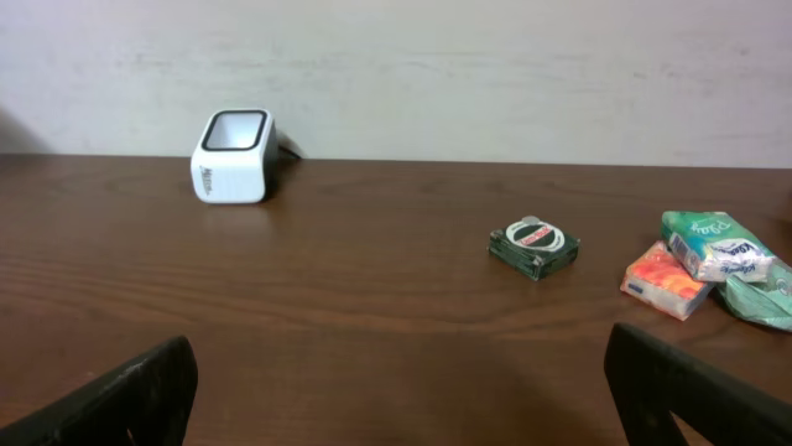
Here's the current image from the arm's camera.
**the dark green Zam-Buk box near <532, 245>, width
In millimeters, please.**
71 millimeters

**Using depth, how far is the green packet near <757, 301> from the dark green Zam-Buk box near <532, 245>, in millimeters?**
175 millimeters

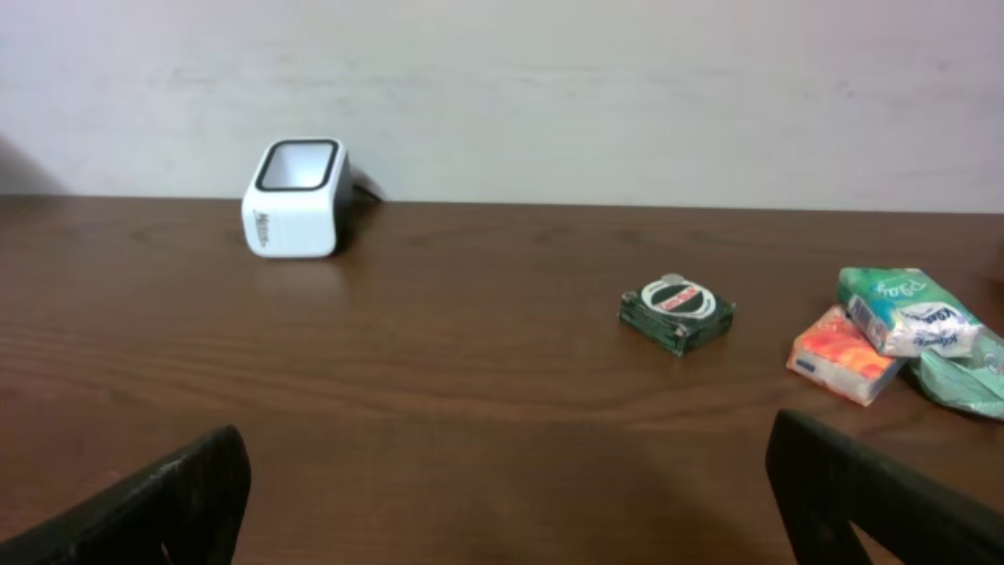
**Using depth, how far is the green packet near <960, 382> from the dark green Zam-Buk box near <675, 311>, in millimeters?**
175 millimeters

